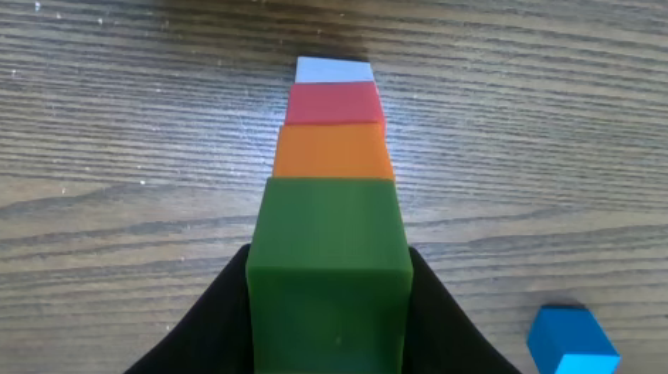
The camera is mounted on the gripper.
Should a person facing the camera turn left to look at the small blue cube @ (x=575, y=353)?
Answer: yes
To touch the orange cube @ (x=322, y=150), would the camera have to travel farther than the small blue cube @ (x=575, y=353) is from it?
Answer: no
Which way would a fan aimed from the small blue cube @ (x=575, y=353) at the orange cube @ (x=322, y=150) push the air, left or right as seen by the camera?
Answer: left
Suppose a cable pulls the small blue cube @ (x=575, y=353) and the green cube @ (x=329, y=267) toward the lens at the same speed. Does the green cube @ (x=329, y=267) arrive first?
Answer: yes
